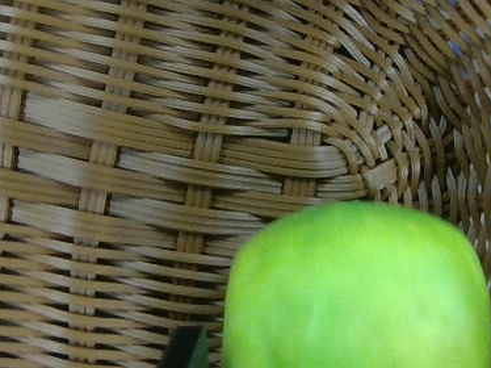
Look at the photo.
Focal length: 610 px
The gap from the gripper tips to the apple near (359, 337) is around 19 millimeters.
